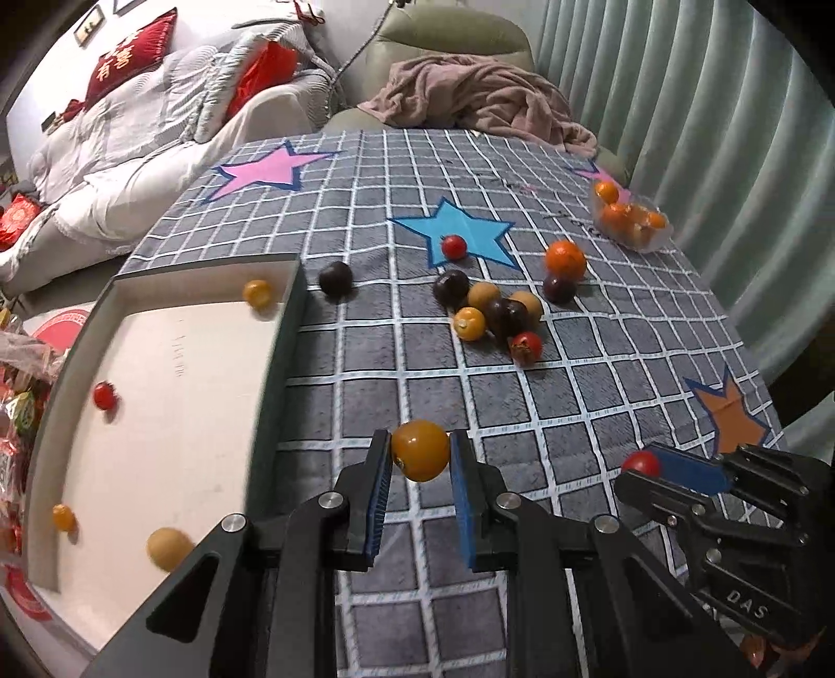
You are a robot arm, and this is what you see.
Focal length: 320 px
(1) Farther one, the yellow tomato at column 420, row 450 or the red tomato at column 453, row 246?
Solution: the red tomato
(2) To grasp the dark plum, what opening width is needed? Give it in centimeters. A rough figure will do.
Solution: about 3 cm
(3) What's the 3D distance the red tomato at column 453, row 246 to the dark plum at column 335, row 278? Give it in centimeters. A rough figure will do.
Solution: about 10 cm
(4) need distance the box at column 282, row 365 to the orange at column 565, row 259
Give it in centimeters. A rough figure will do.
Solution: about 23 cm
